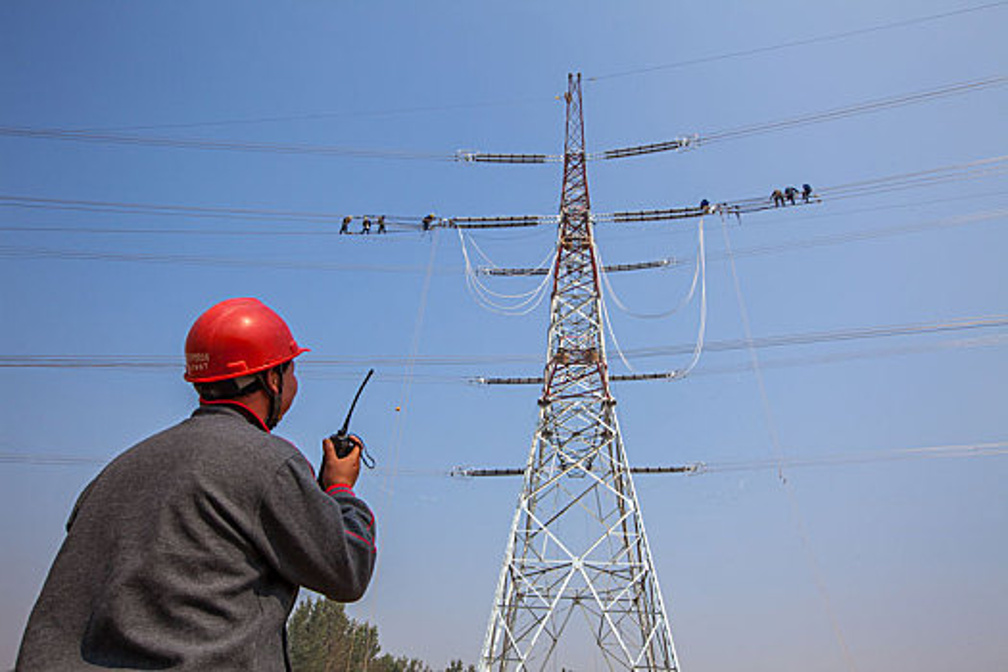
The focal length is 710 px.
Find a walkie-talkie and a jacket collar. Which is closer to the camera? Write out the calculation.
Walkie-talkie: at (344, 434), depth ≈ 171.4 cm
Jacket collar: at (233, 409), depth ≈ 147.0 cm
Compare the depths: 147.0 < 171.4
Closer: jacket collar
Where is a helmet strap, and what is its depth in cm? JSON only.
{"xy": [275, 396], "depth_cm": 157.8}
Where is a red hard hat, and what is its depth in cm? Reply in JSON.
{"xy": [237, 342], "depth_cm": 152.0}
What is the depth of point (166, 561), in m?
1.22
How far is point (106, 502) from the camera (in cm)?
128.3
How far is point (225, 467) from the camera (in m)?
1.29
